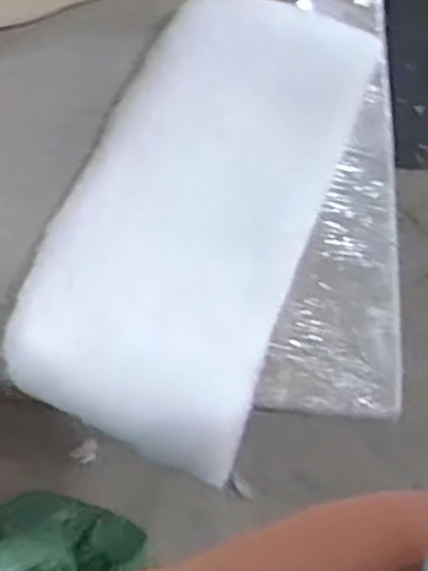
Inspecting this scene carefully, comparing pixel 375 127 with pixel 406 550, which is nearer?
pixel 406 550

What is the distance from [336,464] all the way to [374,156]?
78.5cm

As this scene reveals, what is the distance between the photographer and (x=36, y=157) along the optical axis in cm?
82.9

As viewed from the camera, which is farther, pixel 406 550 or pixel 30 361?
pixel 30 361

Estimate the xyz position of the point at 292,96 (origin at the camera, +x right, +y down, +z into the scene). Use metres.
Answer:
(0.074, -0.178, 0.771)

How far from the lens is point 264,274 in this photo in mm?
707

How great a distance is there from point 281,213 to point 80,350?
213mm

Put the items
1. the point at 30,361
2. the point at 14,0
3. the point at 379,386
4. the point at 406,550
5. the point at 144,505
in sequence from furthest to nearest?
the point at 144,505
the point at 14,0
the point at 379,386
the point at 30,361
the point at 406,550

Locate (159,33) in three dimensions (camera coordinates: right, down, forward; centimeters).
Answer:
(-5.6, -26.2, 83.3)

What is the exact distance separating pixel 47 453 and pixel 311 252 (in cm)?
82.2

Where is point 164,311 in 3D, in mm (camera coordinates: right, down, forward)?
(-42, 22, 695)

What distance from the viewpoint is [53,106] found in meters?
0.841

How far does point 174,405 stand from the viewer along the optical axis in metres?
0.682

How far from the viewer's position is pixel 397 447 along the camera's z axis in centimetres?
148.8

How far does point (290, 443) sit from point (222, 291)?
0.851m

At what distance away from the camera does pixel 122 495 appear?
1446 millimetres

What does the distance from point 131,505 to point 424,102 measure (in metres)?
1.013

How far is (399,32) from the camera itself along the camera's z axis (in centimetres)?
176.5

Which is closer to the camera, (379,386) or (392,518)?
(392,518)

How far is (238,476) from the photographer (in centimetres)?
151.0

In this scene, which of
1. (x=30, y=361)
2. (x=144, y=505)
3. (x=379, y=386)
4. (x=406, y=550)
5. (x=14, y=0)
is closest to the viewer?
(x=406, y=550)

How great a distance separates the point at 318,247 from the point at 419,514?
14.34 inches

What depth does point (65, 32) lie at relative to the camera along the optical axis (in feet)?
2.806
